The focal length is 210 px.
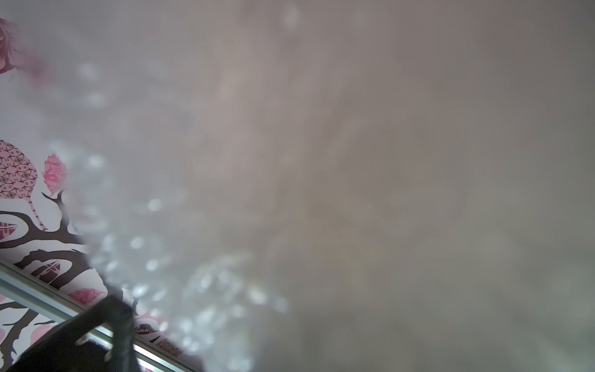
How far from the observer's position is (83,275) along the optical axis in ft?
1.451

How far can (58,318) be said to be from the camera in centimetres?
40.7

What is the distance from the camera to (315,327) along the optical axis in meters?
0.127

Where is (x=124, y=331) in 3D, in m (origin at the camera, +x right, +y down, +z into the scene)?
(-0.094, 0.081, 0.118)

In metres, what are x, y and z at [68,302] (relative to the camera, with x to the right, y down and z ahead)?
(-0.450, 0.232, 0.421)

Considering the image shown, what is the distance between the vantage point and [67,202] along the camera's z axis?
0.421 metres

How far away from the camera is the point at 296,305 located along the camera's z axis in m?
0.134

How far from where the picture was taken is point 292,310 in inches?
5.31

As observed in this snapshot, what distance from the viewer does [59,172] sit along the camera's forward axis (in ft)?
1.363

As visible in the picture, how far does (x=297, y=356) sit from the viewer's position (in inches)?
5.25

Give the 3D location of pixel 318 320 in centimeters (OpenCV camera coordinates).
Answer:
(1.7, 8.0, 12.6)

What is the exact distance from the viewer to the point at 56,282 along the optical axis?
0.424 meters
